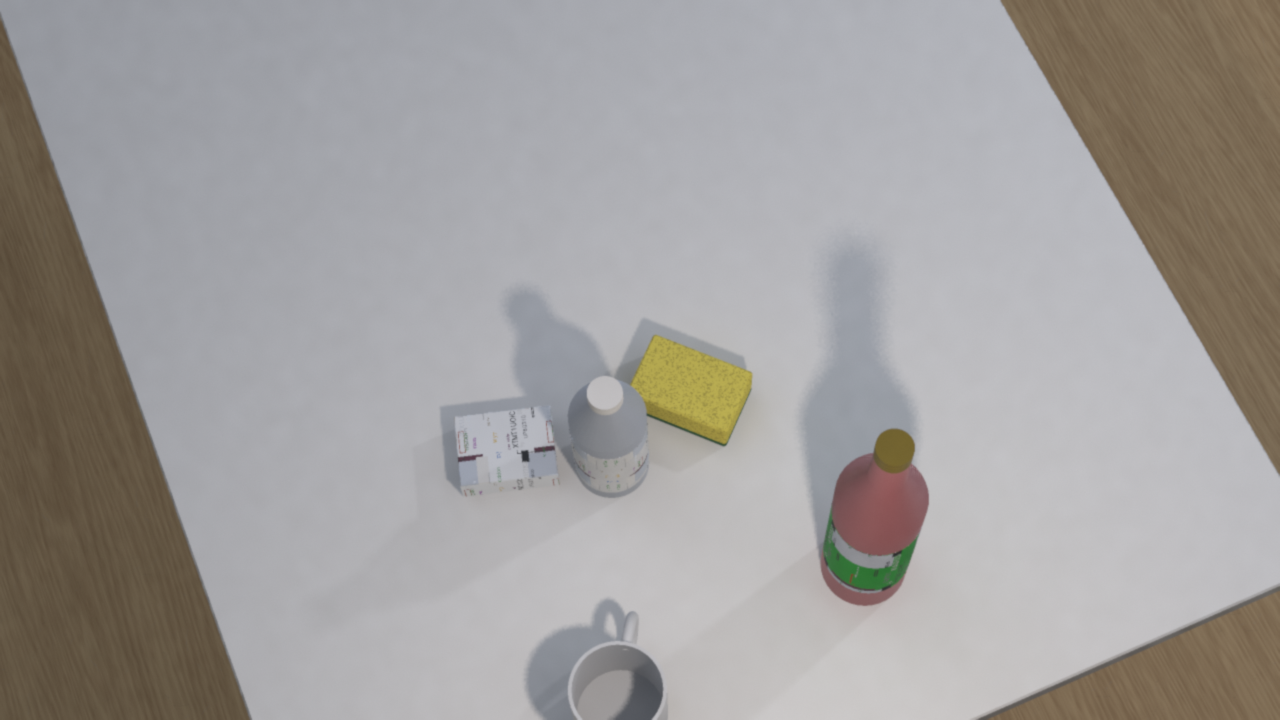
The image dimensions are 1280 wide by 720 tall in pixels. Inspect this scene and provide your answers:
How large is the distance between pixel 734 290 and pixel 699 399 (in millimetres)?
136

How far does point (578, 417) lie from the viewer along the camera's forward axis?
5.594ft

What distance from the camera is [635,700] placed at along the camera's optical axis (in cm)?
174.2

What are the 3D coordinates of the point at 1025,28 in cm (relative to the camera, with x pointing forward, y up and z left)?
(282.8, 46.5, -54.1)

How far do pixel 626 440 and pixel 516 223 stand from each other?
31.6 centimetres

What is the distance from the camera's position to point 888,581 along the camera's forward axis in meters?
1.715

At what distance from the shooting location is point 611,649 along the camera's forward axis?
1.685 meters

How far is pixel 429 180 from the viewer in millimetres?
1947

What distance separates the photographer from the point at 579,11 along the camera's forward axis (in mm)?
2017

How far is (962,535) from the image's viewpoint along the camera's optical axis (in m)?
1.797

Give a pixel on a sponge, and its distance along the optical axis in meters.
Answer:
(691, 389), 1.815 meters

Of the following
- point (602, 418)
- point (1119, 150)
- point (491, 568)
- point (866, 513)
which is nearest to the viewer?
point (866, 513)

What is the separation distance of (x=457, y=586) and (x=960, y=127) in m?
0.659

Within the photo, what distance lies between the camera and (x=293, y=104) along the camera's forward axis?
6.507ft

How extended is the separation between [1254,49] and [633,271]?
129.6 cm

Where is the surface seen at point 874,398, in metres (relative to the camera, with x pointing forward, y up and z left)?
(1.849, -0.035, -0.215)

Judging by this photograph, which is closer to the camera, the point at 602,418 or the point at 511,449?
the point at 602,418

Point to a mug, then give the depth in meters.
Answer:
(619, 681), 1.749 meters

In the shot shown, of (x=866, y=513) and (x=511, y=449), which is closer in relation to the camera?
(x=866, y=513)
